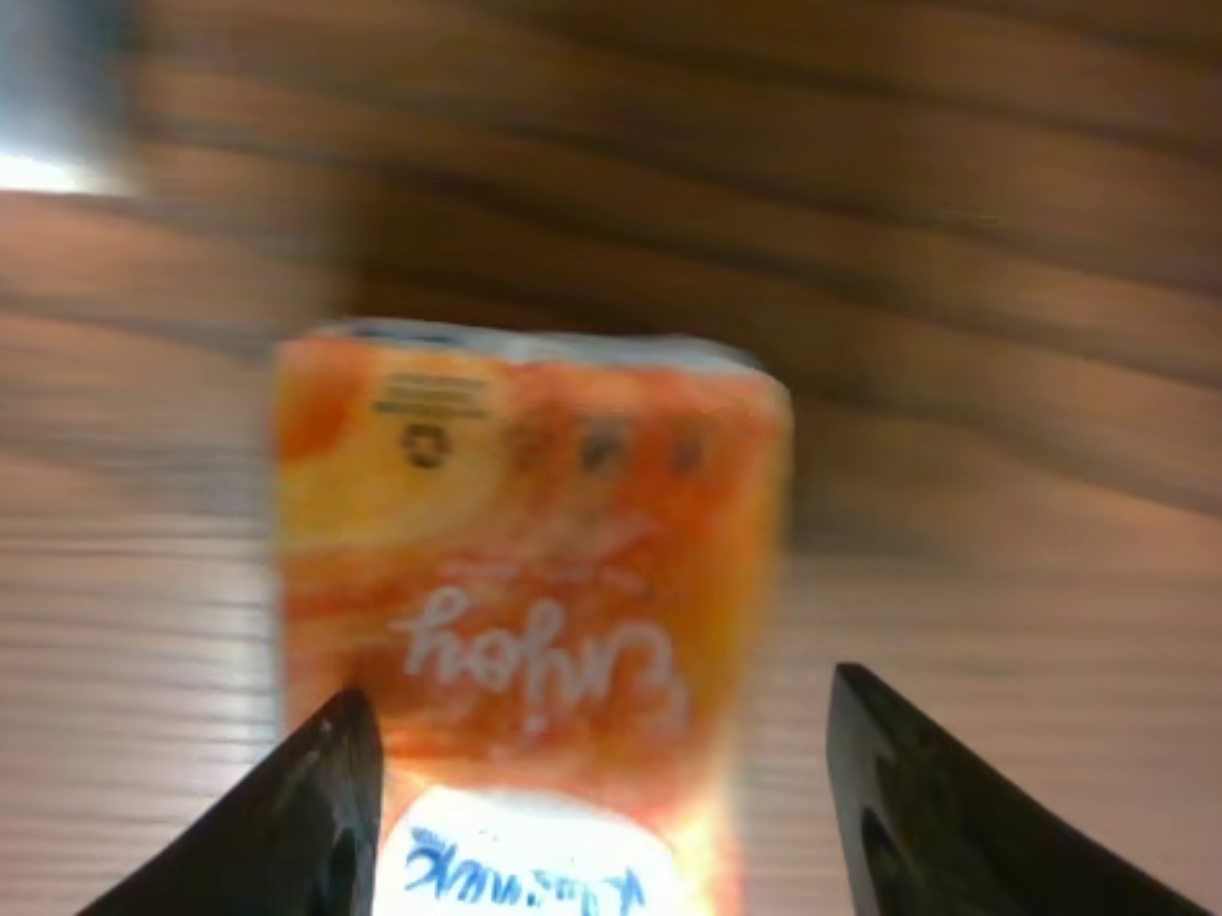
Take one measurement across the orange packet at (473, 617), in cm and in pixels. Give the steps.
Physical size ≈ 5.9 cm
Edges: (279, 617), (760, 617)
Size in pixels = 760 − 279 = 481 px
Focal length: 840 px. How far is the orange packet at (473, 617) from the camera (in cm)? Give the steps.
Distance from the camera = focal length × physical size ÷ size in pixels = 840 × 5.9 ÷ 481 = 10.3 cm
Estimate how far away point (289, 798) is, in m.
0.071
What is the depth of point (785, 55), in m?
0.106
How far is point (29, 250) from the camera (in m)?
0.106
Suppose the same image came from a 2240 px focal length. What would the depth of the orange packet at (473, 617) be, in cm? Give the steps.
Distance from the camera = focal length × physical size ÷ size in pixels = 2240 × 5.9 ÷ 481 = 27.5 cm
